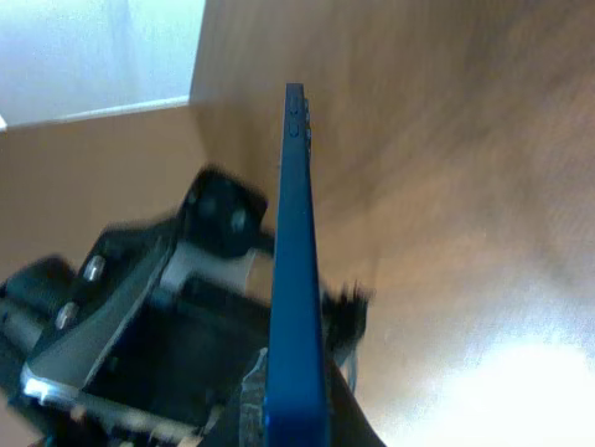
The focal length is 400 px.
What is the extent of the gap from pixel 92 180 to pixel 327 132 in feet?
1.973

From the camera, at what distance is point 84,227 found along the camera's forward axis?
0.789 metres

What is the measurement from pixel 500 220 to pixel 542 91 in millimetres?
79

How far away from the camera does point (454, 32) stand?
0.246 metres

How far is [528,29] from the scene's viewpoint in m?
0.205

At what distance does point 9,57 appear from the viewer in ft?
2.063

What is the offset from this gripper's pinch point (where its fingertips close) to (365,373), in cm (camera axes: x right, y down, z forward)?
(7.7, 13.7, 36.7)

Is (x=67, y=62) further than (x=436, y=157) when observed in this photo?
Yes

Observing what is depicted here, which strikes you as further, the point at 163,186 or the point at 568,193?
the point at 163,186

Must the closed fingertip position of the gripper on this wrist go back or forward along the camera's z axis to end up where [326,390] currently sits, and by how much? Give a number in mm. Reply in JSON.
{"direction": "back", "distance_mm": 26}

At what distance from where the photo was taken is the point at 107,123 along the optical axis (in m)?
0.855

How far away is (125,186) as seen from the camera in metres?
0.829

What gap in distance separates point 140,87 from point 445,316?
0.751 meters

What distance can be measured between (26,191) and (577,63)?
2.891 feet

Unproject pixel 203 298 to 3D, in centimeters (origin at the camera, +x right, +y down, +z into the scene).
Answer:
(-4.5, 3.6, 19.4)

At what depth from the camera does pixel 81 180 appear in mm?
808

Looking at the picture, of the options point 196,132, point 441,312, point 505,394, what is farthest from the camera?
point 196,132

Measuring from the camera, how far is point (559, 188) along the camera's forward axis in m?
0.210

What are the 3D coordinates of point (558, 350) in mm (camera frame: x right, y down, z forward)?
(153, 75, 233)

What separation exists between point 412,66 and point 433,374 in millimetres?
253

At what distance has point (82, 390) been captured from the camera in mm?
150

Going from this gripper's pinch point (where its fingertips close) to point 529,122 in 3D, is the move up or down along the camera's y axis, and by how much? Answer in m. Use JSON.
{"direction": "up", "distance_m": 0.090}

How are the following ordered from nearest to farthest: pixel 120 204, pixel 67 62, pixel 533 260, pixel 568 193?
pixel 568 193 → pixel 533 260 → pixel 67 62 → pixel 120 204

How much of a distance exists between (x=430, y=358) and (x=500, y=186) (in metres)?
0.172

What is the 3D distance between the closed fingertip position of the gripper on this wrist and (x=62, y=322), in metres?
0.097

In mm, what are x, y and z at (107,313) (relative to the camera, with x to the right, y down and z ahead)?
(-66, 31, 139)

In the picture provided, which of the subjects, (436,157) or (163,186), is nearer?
(436,157)
